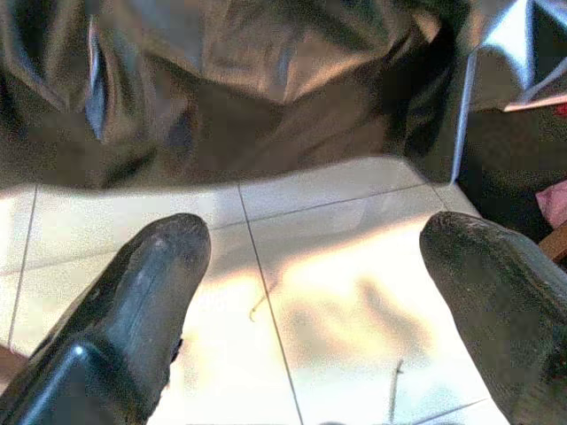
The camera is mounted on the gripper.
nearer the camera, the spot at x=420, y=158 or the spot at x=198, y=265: The spot at x=198, y=265.
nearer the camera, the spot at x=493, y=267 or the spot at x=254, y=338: The spot at x=493, y=267.
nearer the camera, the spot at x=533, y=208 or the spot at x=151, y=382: The spot at x=151, y=382.
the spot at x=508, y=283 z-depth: 69 millimeters.
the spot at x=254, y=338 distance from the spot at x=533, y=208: 793 millimeters.
